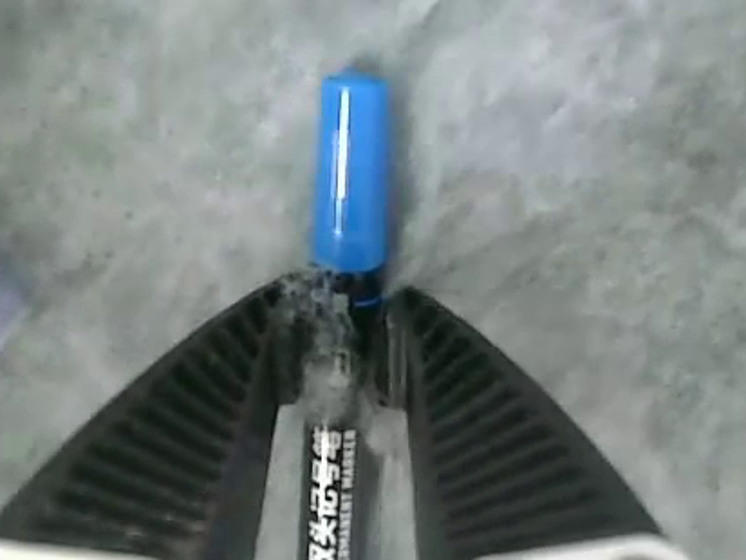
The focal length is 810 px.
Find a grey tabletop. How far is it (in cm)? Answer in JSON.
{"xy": [669, 11], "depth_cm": 13.2}
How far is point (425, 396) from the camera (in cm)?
10.6
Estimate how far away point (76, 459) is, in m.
0.090
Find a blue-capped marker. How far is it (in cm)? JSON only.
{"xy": [353, 176], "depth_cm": 12.9}
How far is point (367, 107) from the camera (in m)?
0.127
